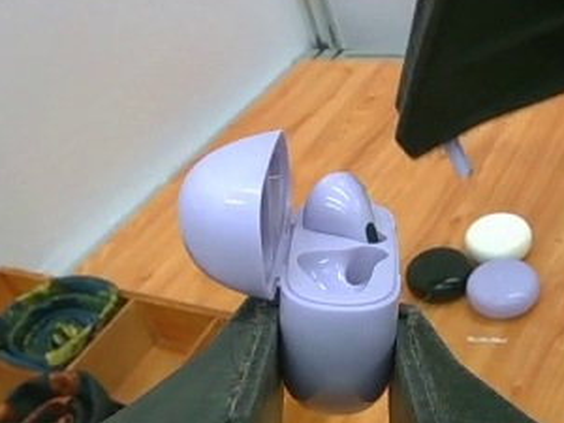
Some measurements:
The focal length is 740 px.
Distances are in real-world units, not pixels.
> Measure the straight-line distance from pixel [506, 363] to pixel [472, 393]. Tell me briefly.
The straight-line distance between pixel [506, 363] and pixel [472, 393] is 395 millimetres.
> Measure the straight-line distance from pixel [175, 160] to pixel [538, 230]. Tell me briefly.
The straight-line distance between pixel [175, 160] and pixel [538, 230] is 438 millimetres.
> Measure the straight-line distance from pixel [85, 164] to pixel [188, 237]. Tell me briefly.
The straight-line distance between pixel [85, 164] and pixel [188, 237] is 659 millimetres.
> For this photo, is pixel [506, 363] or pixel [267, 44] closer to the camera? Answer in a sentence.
Of pixel [506, 363] and pixel [267, 44], the lower depth value goes to pixel [506, 363].
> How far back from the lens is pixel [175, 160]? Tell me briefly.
In camera coordinates, pixel [175, 160] has a depth of 844 millimetres.
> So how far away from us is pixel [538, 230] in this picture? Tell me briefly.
The photo places pixel [538, 230] at a depth of 548 millimetres.
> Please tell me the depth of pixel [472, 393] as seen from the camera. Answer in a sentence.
The estimated depth of pixel [472, 393] from the camera is 91 millimetres.
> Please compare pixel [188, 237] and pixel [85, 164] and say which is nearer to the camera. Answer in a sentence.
Measured from the camera, the closer of pixel [188, 237] and pixel [85, 164] is pixel [188, 237].
